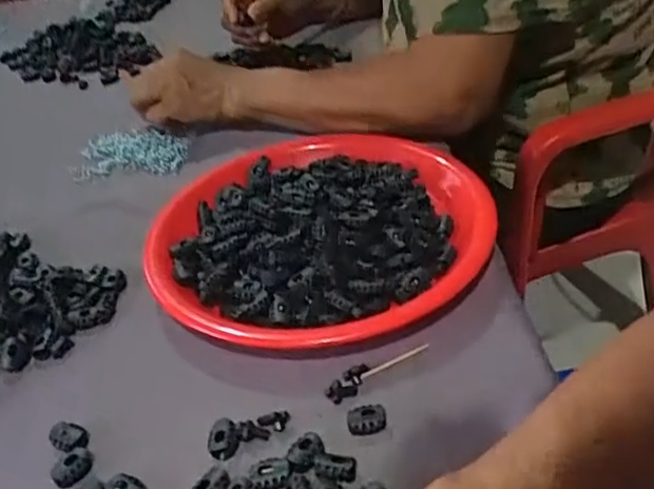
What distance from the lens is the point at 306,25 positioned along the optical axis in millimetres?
891

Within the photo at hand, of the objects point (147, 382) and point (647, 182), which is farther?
point (647, 182)

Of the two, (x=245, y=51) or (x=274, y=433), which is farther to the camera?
(x=245, y=51)

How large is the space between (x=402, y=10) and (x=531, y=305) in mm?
559

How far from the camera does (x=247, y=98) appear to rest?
0.659 meters

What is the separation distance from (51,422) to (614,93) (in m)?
0.604

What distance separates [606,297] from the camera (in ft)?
3.634

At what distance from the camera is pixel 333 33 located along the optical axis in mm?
875

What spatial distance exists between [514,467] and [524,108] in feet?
1.505

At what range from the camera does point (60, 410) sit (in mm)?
415

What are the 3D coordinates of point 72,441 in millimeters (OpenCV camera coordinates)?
(-148, 114, 391)

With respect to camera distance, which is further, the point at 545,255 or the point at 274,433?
the point at 545,255

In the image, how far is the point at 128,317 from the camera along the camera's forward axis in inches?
18.92

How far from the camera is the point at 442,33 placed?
566 millimetres

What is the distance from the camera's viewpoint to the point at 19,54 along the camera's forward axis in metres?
0.937

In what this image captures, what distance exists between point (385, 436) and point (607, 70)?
1.564ft

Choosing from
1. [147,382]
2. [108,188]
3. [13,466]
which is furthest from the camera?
[108,188]

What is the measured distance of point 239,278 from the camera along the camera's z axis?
0.473 metres

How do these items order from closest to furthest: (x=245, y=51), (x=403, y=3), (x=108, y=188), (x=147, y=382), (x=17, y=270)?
(x=147, y=382) → (x=17, y=270) → (x=108, y=188) → (x=403, y=3) → (x=245, y=51)

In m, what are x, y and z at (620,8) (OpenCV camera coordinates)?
(0.269, -0.216, 0.615)

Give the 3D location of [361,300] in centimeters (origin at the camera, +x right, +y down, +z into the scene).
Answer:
(2.2, 3.7, 44.0)

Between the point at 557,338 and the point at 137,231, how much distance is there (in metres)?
0.781

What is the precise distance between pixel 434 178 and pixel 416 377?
194 millimetres
